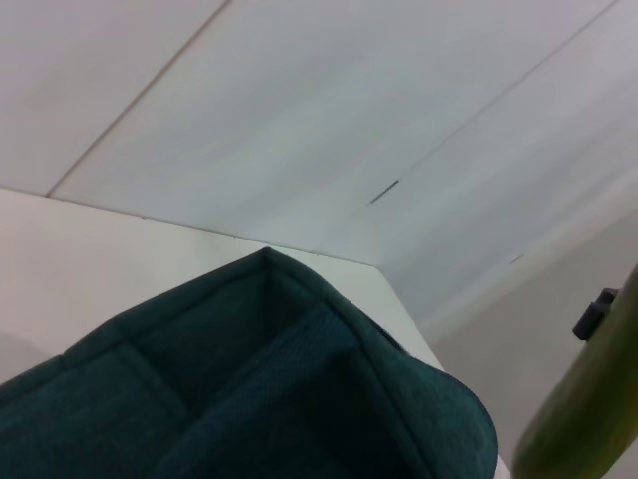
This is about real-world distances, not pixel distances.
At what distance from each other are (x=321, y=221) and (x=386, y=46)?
26.0 cm

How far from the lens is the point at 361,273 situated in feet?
2.910

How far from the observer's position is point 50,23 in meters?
0.331

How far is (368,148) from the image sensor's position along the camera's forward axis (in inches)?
24.12

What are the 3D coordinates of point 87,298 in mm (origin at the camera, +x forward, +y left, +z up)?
(422, 155, -39)

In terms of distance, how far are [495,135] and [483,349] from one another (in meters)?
1.093

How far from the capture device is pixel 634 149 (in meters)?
1.083

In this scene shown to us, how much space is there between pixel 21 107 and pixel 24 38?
0.168ft

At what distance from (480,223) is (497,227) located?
82mm

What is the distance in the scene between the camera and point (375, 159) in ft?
2.102

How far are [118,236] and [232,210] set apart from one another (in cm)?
12.9

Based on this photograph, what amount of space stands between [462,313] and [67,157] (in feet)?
4.341

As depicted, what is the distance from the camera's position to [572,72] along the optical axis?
0.697 metres

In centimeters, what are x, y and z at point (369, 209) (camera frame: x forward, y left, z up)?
(74.3, -6.9, 4.1)

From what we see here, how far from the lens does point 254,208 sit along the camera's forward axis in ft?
1.986

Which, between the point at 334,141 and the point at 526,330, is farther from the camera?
the point at 526,330

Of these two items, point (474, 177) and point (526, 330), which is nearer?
point (474, 177)

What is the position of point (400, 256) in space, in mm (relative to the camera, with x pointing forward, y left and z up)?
(963, -139, -23)

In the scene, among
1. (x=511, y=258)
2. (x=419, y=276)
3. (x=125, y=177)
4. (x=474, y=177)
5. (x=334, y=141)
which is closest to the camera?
(x=125, y=177)

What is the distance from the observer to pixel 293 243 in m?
0.727

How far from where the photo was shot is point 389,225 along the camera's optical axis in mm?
821

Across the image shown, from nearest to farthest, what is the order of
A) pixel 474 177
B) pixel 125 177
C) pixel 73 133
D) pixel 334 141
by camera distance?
1. pixel 73 133
2. pixel 125 177
3. pixel 334 141
4. pixel 474 177

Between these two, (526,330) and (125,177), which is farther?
(526,330)
